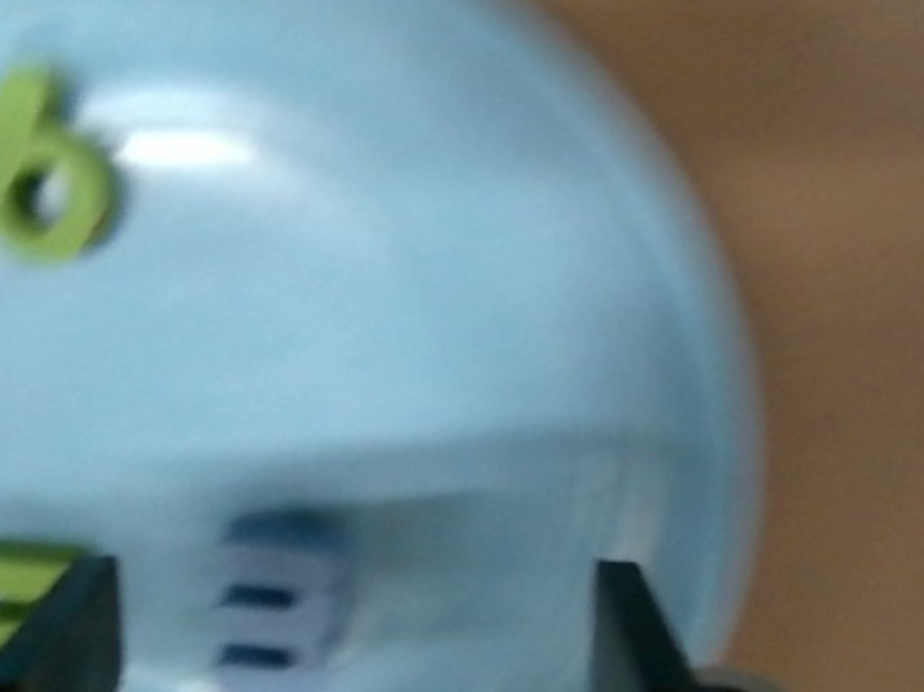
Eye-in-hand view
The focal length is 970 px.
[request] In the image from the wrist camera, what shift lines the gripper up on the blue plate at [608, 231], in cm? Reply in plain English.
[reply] The move is 4.2 cm to the right and 6.8 cm up.
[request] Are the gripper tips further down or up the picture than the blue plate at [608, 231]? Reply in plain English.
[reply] In the picture, the gripper tips appear further down.
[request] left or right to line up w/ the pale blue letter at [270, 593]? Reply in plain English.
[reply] Going by the photo, left.
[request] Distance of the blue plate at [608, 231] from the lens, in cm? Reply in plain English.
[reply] The depth is 15.8 cm.
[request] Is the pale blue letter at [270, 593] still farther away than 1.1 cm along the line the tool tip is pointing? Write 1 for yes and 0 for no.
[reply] 1
